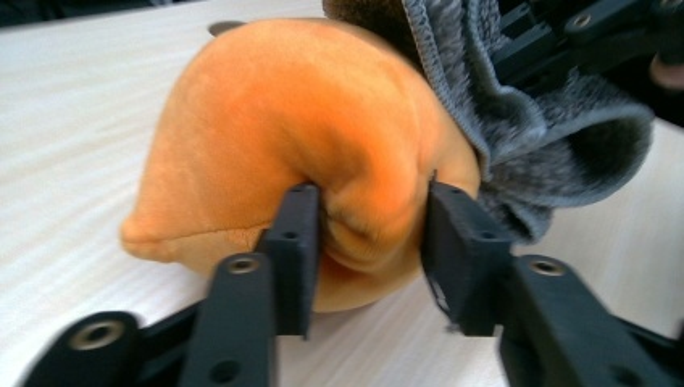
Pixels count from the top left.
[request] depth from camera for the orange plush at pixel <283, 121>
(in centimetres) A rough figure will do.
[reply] 9 cm
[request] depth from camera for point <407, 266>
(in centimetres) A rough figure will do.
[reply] 10 cm
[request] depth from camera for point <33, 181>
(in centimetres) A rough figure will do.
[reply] 19 cm
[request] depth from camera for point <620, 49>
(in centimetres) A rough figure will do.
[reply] 11 cm
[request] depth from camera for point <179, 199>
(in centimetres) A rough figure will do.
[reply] 10 cm
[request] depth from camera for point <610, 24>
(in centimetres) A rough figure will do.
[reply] 11 cm
